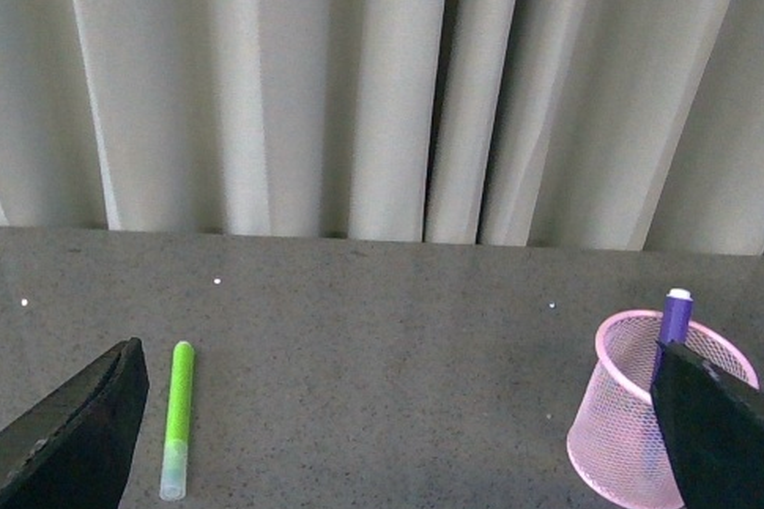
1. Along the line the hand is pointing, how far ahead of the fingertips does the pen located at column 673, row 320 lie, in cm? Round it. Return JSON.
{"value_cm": 24}
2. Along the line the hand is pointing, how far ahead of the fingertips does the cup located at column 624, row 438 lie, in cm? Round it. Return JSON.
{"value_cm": 19}
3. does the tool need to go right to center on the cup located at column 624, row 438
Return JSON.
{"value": true}
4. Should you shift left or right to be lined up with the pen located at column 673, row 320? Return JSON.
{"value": "right"}
